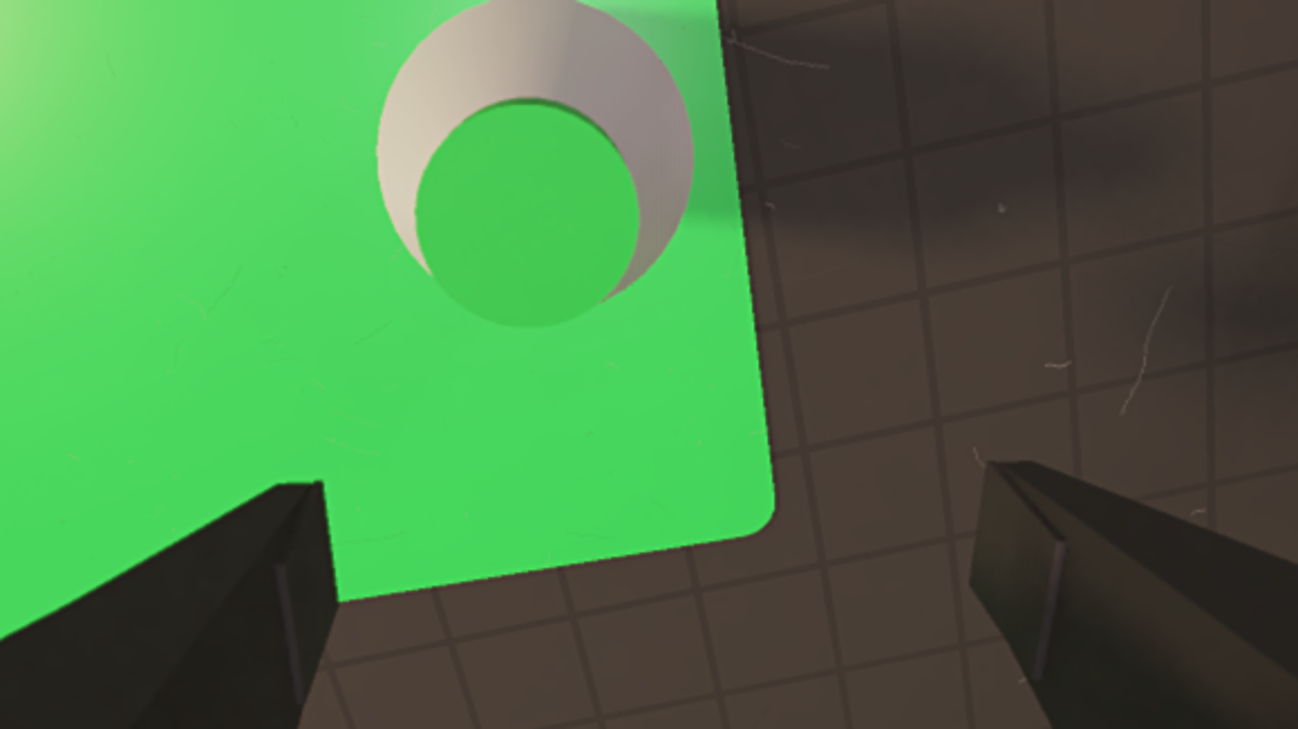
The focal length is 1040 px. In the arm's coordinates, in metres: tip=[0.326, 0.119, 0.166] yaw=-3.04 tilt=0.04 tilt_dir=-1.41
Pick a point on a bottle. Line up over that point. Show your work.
Bottle: at (535, 168)
Spot straight below the gripper: (597, 214)
Offset right in the picture ≈ -0.014 m
Offset up in the picture ≈ 0.040 m
Picture right, in the arm's axes = (cos(yaw), sin(yaw)) = (cos(-3.04), sin(-3.04)) = (-0.995, -0.101)
Picture up, in the arm's axes = (-sin(yaw), cos(yaw)) = (0.101, -0.995)
Move = offset right × picture right + offset up × picture up = -0.014 × (-0.995, -0.101) + 0.040 × (0.101, -0.995) = (0.018, -0.038) m
New position = tip + move = (0.326, 0.119) + (0.018, -0.038) = (0.344, 0.081) m
Length of the move = √(0.018² + (-0.038)²) = 0.042 m
Lined up already (within 0.02 m)? 0.042 ≥ 0.02, so no
